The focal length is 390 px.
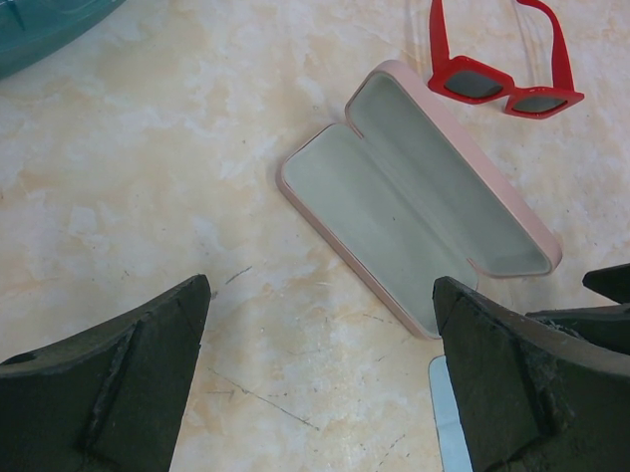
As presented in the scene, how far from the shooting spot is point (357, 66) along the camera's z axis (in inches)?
12.30

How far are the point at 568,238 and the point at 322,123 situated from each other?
0.830ft

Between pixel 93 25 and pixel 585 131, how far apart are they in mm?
453

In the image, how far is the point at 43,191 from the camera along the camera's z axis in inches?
8.35

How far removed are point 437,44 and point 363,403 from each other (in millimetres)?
283

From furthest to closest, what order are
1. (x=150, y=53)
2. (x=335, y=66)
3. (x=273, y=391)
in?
(x=335, y=66) → (x=150, y=53) → (x=273, y=391)

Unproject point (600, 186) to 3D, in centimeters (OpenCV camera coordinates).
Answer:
(29.1, -5.0, 39.0)

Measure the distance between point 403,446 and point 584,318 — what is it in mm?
137

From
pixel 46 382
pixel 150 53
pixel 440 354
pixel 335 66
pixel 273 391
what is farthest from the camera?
pixel 335 66

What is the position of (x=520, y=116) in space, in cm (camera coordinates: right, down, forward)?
(19.7, -11.5, 36.8)

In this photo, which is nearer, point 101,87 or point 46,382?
point 46,382

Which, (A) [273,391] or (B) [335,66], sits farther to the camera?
(B) [335,66]

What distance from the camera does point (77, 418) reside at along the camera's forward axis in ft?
0.233

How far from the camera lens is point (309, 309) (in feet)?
0.820

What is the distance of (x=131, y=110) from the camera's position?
0.787 feet

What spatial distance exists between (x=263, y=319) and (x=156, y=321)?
0.138 metres

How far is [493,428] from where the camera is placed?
9.7 cm

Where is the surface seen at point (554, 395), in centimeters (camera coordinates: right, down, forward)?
(4.5, 3.0, 7.2)

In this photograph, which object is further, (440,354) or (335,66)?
(335,66)

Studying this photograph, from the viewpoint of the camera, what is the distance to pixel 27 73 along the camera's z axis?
0.224 meters

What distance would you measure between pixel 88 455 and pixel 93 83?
0.749 ft

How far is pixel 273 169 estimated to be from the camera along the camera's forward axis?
0.265 metres

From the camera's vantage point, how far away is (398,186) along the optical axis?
0.295 m
